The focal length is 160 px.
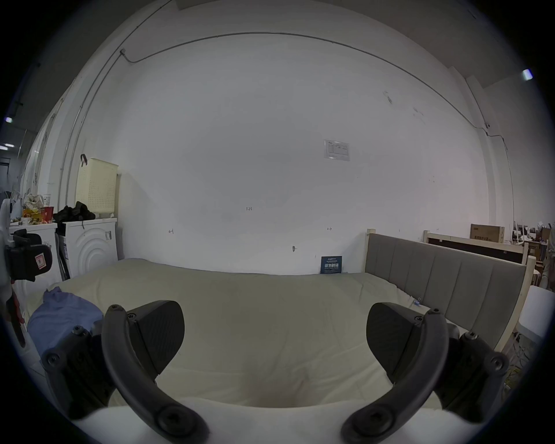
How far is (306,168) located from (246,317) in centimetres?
105.6

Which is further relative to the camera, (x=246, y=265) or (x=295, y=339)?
(x=246, y=265)

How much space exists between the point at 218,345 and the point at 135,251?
1.343m

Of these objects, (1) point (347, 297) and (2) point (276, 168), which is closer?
(1) point (347, 297)

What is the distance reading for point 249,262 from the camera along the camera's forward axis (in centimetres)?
119.1

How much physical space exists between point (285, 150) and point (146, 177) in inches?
48.48

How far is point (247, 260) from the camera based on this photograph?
1.189 meters

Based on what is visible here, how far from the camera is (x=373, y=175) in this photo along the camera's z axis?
4.009 feet

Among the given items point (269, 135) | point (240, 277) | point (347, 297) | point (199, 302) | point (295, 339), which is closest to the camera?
point (295, 339)

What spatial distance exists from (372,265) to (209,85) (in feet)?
6.830

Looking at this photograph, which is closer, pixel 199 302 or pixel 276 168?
pixel 199 302

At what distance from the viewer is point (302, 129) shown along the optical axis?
1169 millimetres

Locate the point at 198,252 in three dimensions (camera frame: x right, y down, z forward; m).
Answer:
(-0.616, 0.230, 1.165)

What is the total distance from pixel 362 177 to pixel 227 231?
1.164m

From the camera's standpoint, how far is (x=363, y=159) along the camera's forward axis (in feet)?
3.971

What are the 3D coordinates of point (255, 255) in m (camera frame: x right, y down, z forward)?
(-0.163, 0.243, 1.192)

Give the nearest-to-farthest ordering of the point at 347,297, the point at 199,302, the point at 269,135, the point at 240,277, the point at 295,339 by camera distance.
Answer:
1. the point at 295,339
2. the point at 199,302
3. the point at 347,297
4. the point at 240,277
5. the point at 269,135

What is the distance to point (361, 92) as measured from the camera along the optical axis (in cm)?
117.1

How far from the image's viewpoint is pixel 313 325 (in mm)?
545

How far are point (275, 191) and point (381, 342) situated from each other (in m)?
1.160

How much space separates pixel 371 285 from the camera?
85.5 cm

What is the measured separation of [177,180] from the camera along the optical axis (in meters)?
1.132

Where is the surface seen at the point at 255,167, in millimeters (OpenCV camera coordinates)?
(-160, -407, 1165)
